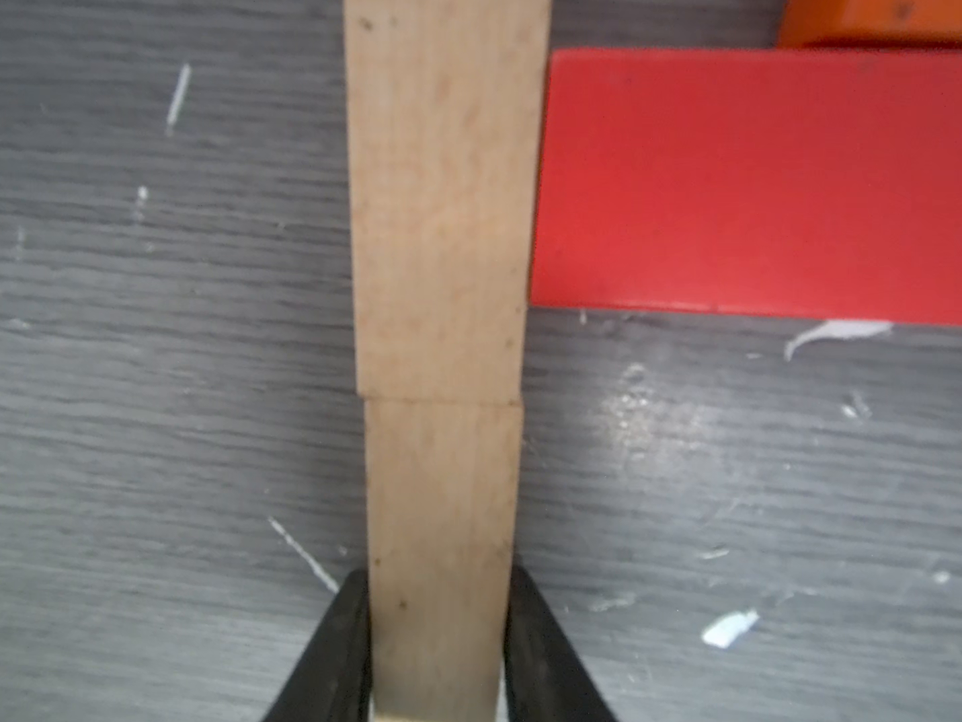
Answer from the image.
For alignment with the orange block at (960,1), how should the TCP move sideways and vertically in the tool frame in cm? A rough figure will do. Don't use digits.
right: six centimetres, then up: ten centimetres

For alignment with the red block at (776,183), how should the TCP move sideways and vertically in the tool frame in cm? A rough figure will do. Don't use digits.
right: four centimetres, then up: eight centimetres

